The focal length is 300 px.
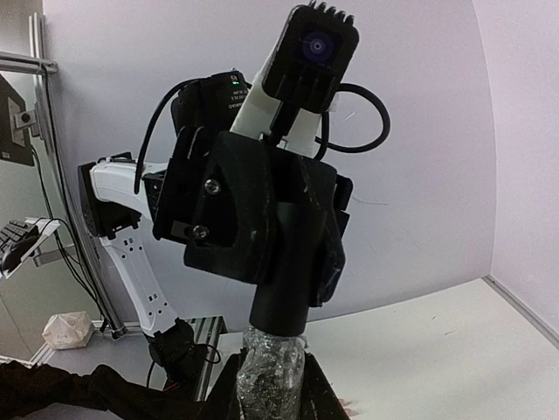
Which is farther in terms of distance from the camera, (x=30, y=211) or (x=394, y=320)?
(x=30, y=211)

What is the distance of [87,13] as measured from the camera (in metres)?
0.51

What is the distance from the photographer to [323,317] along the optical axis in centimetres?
71.0

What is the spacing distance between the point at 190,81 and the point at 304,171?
5.77 inches

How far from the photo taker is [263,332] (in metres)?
0.08

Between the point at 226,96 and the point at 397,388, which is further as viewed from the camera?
the point at 397,388

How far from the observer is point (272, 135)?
0.16 m

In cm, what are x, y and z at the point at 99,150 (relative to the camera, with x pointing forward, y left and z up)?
(60.4, 40.0, 13.7)

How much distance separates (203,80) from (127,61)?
1.600 ft

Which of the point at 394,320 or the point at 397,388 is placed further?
the point at 394,320

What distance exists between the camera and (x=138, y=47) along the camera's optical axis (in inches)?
21.30

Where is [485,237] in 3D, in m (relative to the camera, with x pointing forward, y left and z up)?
(0.656, -0.557, -0.071)

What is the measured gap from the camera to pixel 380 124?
1.914 ft

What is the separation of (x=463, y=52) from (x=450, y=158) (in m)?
0.26

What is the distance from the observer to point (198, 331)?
0.69 metres

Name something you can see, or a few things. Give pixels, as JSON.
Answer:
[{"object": "small clear bottle", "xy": [272, 366]}]

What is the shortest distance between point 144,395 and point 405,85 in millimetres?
805

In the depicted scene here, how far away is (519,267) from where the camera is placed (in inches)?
21.79
